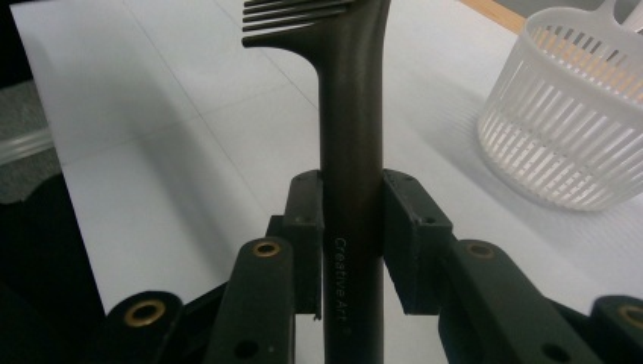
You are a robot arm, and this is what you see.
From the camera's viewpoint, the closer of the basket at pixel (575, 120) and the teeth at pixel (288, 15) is the teeth.
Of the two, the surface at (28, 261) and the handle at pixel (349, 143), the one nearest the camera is the handle at pixel (349, 143).
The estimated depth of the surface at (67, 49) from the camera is 32.1 cm.
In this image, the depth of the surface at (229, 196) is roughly 23.8 cm.
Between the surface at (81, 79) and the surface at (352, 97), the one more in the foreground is the surface at (352, 97).
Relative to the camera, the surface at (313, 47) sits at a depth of 9.0 cm.
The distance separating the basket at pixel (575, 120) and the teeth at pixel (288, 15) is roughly 20.1 cm.
